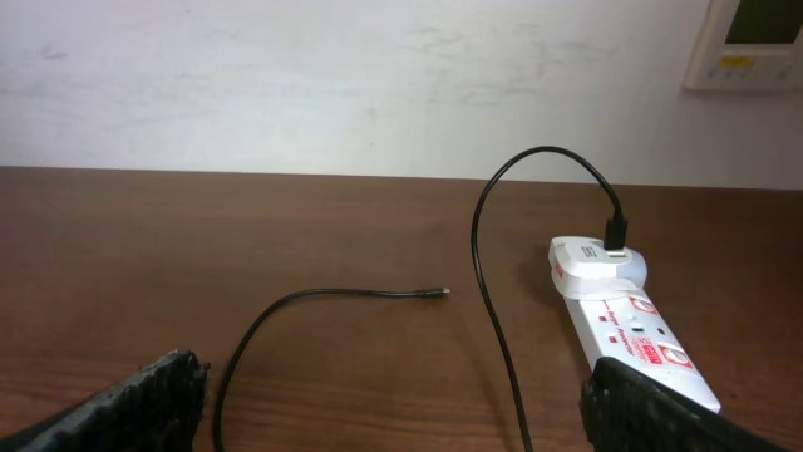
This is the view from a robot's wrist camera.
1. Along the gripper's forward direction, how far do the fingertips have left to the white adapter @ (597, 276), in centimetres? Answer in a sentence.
The approach-axis offset between the TCP and the white adapter @ (597, 276) is 21.1 centimetres.
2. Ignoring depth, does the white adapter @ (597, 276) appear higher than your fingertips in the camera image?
Yes.
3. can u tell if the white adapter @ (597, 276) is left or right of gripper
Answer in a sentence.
Relative to the end effector, the white adapter @ (597, 276) falls on the right.
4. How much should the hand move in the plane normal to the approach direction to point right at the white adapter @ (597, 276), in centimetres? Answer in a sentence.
The alignment correction needed for the white adapter @ (597, 276) in the gripper's frame is 16.1 centimetres to the right and 10.4 centimetres down.
